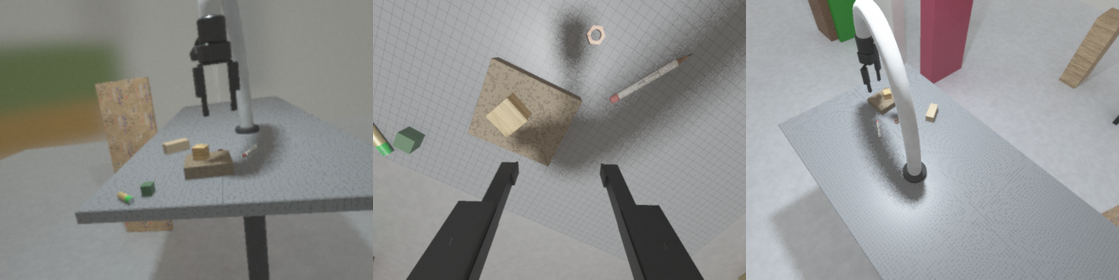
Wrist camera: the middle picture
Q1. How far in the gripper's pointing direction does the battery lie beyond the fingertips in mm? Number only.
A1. 123

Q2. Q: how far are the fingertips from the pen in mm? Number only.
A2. 180

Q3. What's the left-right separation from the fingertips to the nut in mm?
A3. right 47

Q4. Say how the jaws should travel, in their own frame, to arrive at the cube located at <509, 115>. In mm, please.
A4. left 56 / up 20 / forward 74

